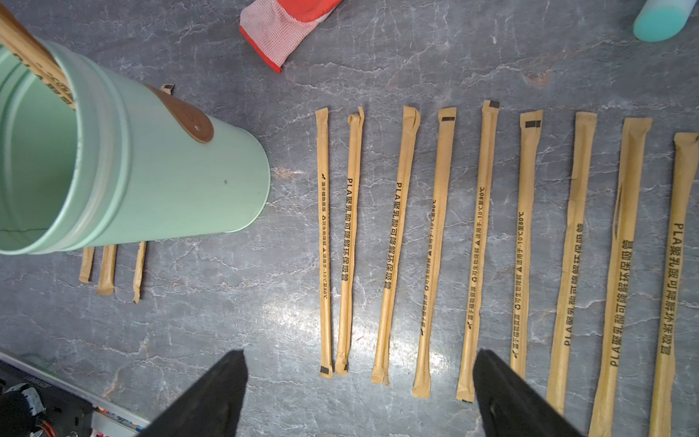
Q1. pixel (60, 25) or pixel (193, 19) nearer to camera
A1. pixel (193, 19)

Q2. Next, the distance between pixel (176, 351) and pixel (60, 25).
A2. ~41.3 cm

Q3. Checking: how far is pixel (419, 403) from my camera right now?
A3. ~23.9 cm

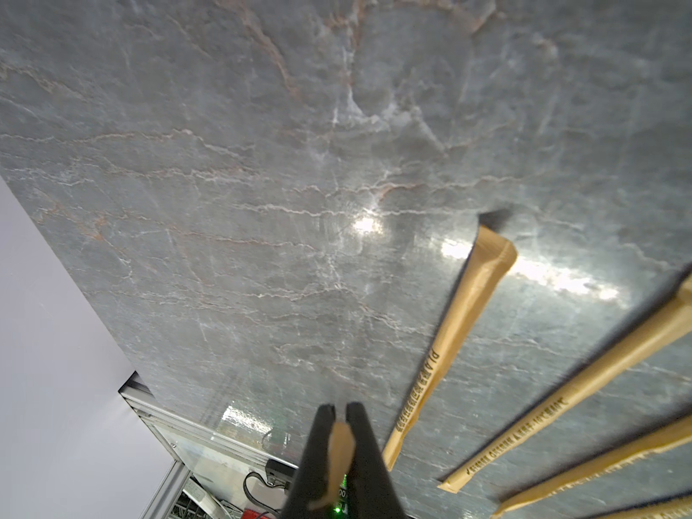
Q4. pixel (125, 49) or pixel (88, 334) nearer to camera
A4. pixel (125, 49)

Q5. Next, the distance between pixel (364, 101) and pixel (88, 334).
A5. ~39.2 cm

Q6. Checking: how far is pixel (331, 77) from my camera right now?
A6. ~8.5 cm

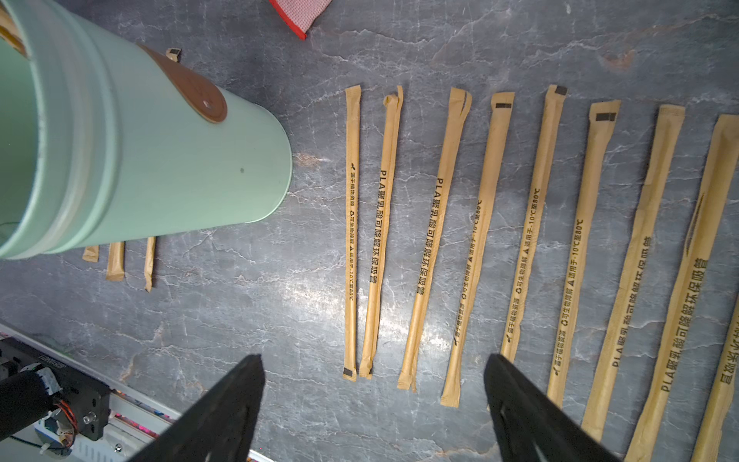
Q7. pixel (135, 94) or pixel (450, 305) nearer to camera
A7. pixel (135, 94)

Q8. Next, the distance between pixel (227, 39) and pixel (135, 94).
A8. ~16.7 cm

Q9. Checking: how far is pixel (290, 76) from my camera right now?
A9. ~22.8 cm

